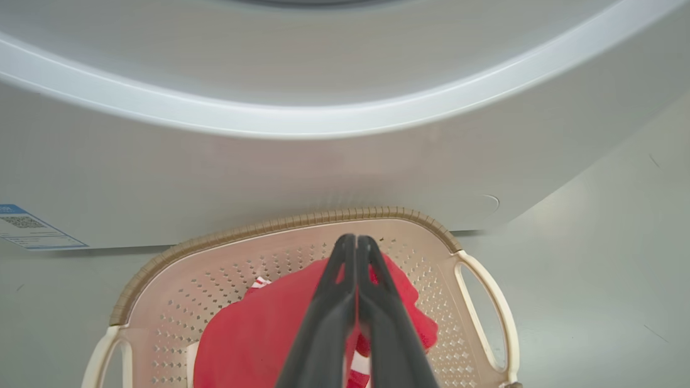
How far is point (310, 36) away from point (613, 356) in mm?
551

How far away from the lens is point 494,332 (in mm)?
370

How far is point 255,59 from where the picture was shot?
18.5cm

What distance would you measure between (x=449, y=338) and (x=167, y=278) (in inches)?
9.48

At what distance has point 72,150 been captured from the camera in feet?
0.666

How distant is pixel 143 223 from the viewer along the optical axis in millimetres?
298

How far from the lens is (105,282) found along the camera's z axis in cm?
33.4

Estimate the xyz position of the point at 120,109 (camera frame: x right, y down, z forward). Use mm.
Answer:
(-127, -48, 181)

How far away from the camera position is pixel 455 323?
0.805ft

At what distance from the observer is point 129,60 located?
0.174 m

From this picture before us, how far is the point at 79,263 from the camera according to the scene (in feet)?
1.107

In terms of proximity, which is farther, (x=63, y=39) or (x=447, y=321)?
(x=447, y=321)

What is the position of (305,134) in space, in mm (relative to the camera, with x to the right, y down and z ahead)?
(-26, -39, 210)

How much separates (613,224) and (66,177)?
74.4cm

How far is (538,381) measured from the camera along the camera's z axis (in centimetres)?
35.2

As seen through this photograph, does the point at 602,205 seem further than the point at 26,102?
Yes

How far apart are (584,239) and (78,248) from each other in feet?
2.308

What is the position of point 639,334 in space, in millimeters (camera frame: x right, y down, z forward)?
(446, 212, 411)

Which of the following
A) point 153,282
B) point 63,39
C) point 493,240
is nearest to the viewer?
point 63,39

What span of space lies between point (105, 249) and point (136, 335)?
15.7 cm

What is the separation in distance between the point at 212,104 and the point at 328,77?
0.074m

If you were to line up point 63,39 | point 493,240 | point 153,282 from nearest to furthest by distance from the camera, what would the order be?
point 63,39 → point 153,282 → point 493,240

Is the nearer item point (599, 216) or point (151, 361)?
point (151, 361)
